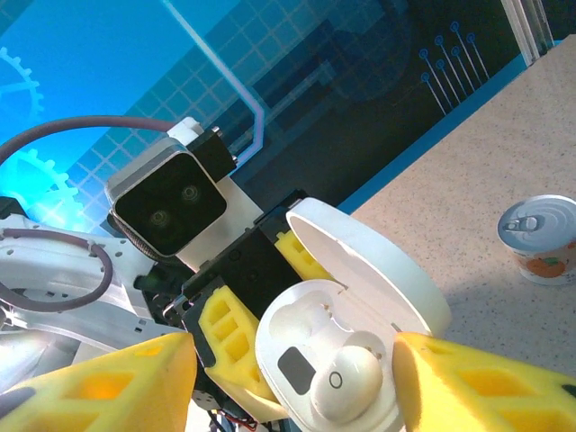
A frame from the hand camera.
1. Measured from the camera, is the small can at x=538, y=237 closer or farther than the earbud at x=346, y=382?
farther
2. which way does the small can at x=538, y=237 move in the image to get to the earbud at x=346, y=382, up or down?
down
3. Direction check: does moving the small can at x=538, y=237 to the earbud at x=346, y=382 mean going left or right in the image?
left
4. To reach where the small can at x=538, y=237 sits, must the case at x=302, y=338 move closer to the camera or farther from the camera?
farther
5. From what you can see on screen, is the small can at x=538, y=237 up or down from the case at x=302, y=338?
up
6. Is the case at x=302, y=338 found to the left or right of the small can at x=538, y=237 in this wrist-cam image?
left
